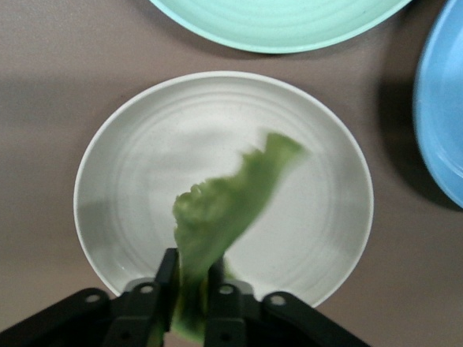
- What is the distance between the camera and the lettuce seen at column 225, row 205? Answer in cm. Answer in JSON.
- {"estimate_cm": 18.6}
- Please tell me if, in the camera image, the end effector must shift up or down to be aimed at the lettuce seen at column 225, row 205. Answer in JSON.
- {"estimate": "up"}
- From the wrist camera view, is the lettuce seen at column 225, row 205 on the gripper's left side? Answer in JSON.
- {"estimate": false}
